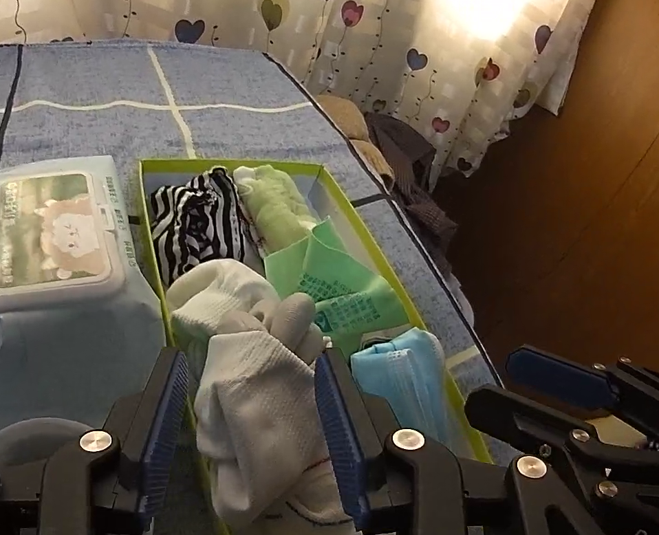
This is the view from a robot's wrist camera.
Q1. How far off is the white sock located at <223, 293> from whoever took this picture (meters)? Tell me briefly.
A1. 0.203 m from the camera.

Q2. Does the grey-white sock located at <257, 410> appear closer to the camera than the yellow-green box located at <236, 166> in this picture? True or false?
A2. True.

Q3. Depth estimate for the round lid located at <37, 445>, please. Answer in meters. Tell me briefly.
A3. About 0.113 m.

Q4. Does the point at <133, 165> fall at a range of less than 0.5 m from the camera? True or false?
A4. True.

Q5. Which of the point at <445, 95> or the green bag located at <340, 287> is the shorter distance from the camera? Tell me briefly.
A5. The green bag located at <340, 287> is closer to the camera.

